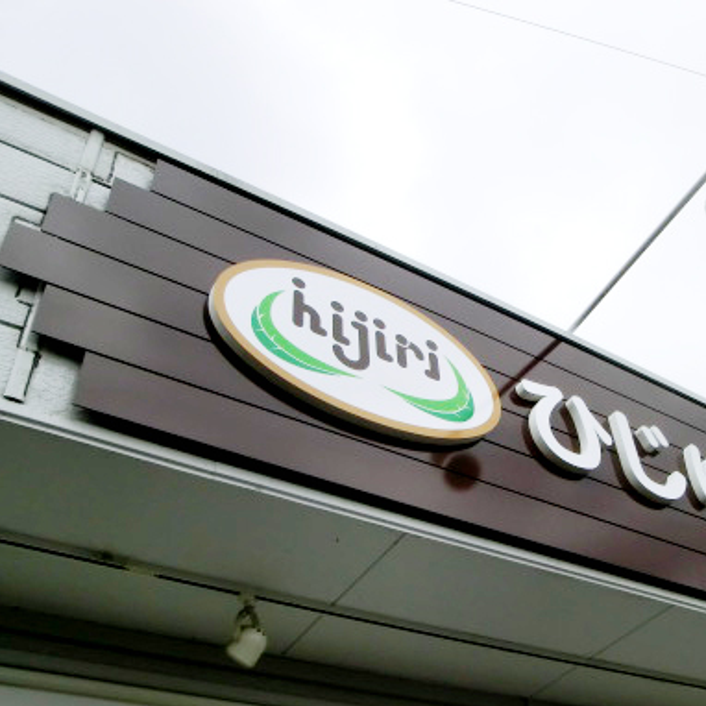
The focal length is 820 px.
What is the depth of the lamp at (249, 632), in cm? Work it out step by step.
Edges: (255, 600), (235, 664)
True span ≈ 16.6 cm
Apparent span = √((255 − 235)² + (664 − 600)²) = 67 px
Depth = focal length × true span / apparent span = 820 × 16.6 / 67 = 203.2 cm
